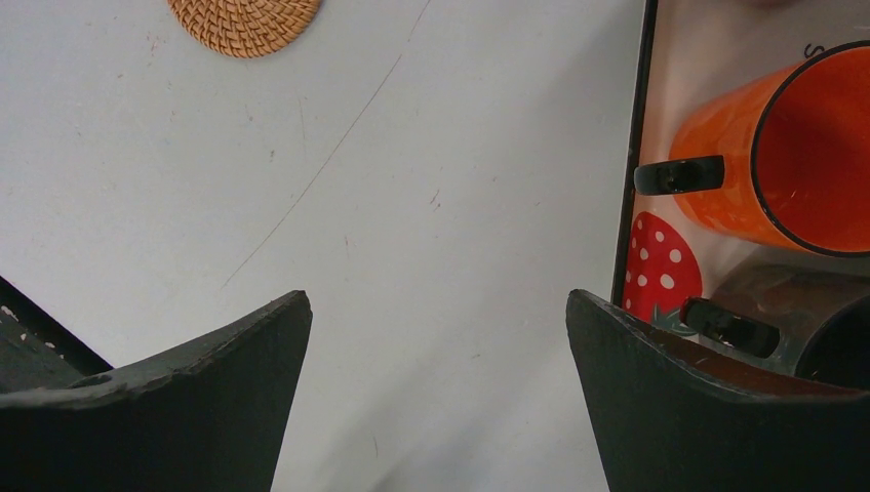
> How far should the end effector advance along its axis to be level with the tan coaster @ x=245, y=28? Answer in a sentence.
The along-axis distance from the fingertips to the tan coaster works out to 0.190 m.
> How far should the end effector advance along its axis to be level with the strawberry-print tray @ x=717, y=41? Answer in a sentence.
The along-axis distance from the fingertips to the strawberry-print tray works out to 0.172 m.
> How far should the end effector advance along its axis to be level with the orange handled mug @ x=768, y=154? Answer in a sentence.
The along-axis distance from the fingertips to the orange handled mug @ x=768, y=154 works out to 0.122 m.
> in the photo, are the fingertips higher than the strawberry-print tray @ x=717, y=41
No.
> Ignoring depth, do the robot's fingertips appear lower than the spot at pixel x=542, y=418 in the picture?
No.
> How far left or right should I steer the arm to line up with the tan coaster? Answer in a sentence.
The sideways correction needed to align the end effector with the tan coaster is 0.117 m left.
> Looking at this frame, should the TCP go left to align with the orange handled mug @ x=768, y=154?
no
